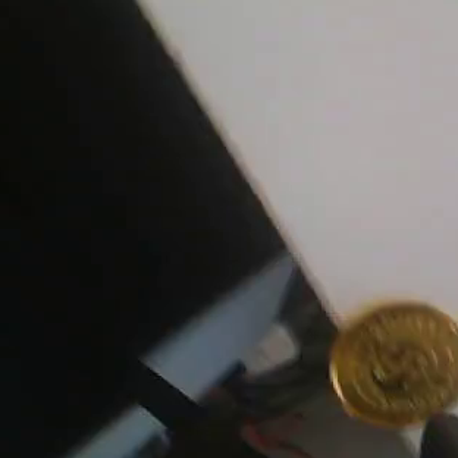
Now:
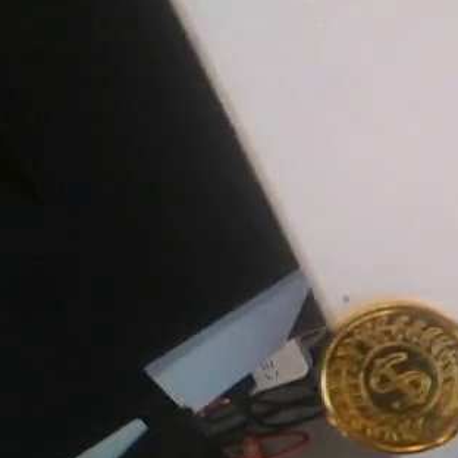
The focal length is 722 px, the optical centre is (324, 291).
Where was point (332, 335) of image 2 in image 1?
moved
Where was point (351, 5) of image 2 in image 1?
[280, 17]
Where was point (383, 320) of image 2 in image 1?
moved
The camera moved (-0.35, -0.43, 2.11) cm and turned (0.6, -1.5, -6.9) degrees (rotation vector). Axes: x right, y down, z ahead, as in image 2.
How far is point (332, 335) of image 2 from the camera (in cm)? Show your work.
Match in image 1: it moved, so can't triangulate
Depth ≈ 14.9 cm
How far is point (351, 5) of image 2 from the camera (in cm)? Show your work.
Match in image 1: (280, 17)
Lens distortion: small
Without the rotation = (280, 17) rotated by (-0.6, 1.5, 6.9) degrees = (332, 24)
Parallax in x = 332 - 351 = -19 px
Pixels from centre = 332 - 324 = 8 px
Depth = (focal length · move right - pixels from centre · move ahead) / parallax = (722 · (-0.35) - 8 · 2.11) / (-19) = (-252.7 - 16.88) / (-19) = -269.58 / (-19) = 14.2 cm
